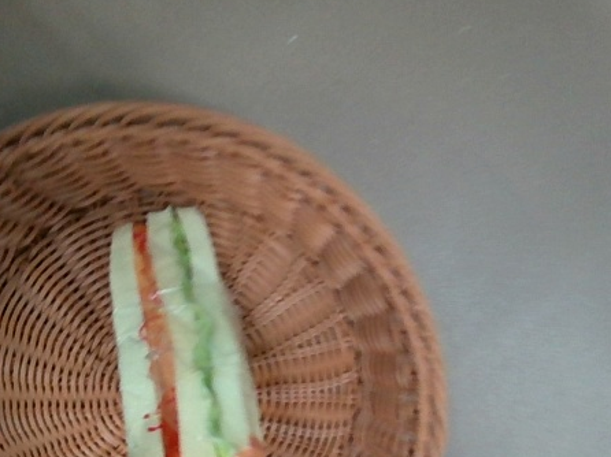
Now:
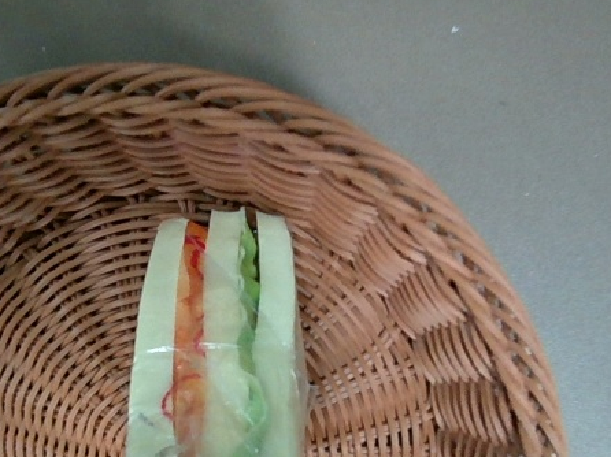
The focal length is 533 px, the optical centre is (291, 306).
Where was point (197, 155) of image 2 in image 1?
[132, 161]
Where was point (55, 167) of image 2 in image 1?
[32, 193]
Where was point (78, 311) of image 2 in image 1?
[69, 299]
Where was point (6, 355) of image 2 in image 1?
[21, 346]
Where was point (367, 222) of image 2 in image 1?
[258, 180]
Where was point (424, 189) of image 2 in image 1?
[287, 148]
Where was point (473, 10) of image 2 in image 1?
[303, 22]
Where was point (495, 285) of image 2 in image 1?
[349, 200]
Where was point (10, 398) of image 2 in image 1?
[31, 379]
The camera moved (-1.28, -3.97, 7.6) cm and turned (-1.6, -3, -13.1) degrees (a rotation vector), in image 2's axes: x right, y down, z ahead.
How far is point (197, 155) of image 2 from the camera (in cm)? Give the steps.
Match in image 1: (132, 161)
Lens distortion: small
With the camera's turn undone = (132, 161) rotated by (1.6, 3, 13.1) degrees = (199, 118)
Parallax in y = 118 - 155 = -37 px
Pixels from centre = 118 - 306 = -188 px
Depth = (focal length * move down - pixels from centre * move ahead) / parallax = (533 * (-3.97) - (-188) * 7.6) / (-37) = (-2116.01 - (-1428.8)) / (-37) = -687.21 / (-37) = 18.6 cm
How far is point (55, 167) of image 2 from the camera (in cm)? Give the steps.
Match in image 1: (32, 193)
Lens distortion: small
With the camera's turn undone = (32, 193) rotated by (1.6, 3, 13.1) degrees = (97, 128)
Parallax in x = 97 - 55 = 42 px
Pixels from centre = 97 - 291 = -194 px
Depth = (focal length * move right - pixels from centre * move ahead) / parallax = (533 * (-1.28) - (-194) * 7.6) / 42 = (-682.24 - (-1474.4)) / 42 = 792.16 / 42 = 18.9 cm
